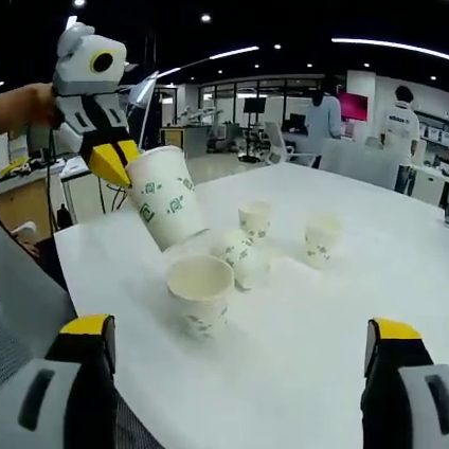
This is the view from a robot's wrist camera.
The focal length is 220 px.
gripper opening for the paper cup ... 59 mm
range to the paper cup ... 184 mm
